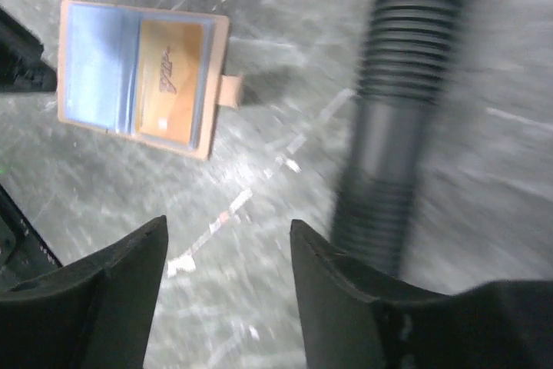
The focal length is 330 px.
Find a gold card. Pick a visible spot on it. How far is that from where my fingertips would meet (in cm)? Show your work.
Where the fingertips would meet: pixel (227, 225), depth ≈ 14.9 cm
Gold card: pixel (170, 38), depth ≈ 24.9 cm
Forward = object depth − fingertip depth = 24.9 − 14.9 = 10.0 cm
Right of the fingertips ≈ -4.7 cm
Down from the fingertips ≈ -12.7 cm
Straight-line distance = √(forward² + right² + down²) = √(10.0² + (-4.7)² + (-12.7)²) = 16.8 cm
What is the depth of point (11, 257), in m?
0.374
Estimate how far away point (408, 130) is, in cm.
16.4
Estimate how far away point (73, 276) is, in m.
0.081
